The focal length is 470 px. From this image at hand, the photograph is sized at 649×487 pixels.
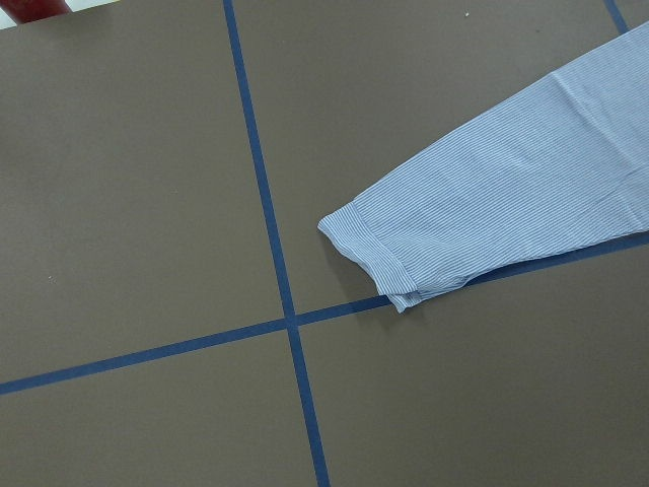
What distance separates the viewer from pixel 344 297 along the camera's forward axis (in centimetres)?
43.2

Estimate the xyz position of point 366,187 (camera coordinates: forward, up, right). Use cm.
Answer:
(46.1, 5.8, 4.1)

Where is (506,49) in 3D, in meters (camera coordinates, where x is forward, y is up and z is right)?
(0.491, 0.205, 0.189)

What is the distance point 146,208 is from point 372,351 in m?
0.258

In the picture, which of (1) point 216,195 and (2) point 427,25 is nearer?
(1) point 216,195

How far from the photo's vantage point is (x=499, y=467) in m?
0.388

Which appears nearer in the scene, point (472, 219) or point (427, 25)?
point (472, 219)

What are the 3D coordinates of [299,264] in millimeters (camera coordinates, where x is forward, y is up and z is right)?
(442, -17, -24)

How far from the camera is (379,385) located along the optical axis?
0.410 m

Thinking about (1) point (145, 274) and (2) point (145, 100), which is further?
(2) point (145, 100)

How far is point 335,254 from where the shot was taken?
0.443 m

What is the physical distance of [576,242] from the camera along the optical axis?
1.418 ft

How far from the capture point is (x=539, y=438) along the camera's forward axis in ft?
1.286

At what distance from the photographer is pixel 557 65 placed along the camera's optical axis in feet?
1.585

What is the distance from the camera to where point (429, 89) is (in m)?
0.483

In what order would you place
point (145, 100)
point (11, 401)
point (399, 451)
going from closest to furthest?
point (399, 451) < point (11, 401) < point (145, 100)

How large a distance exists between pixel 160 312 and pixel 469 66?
393 mm

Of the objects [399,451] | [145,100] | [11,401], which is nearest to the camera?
[399,451]

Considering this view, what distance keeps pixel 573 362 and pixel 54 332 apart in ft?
1.533

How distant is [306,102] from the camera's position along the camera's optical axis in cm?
48.6

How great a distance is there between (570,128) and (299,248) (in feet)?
0.951

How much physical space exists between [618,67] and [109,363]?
0.573m

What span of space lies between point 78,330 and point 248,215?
0.622 feet
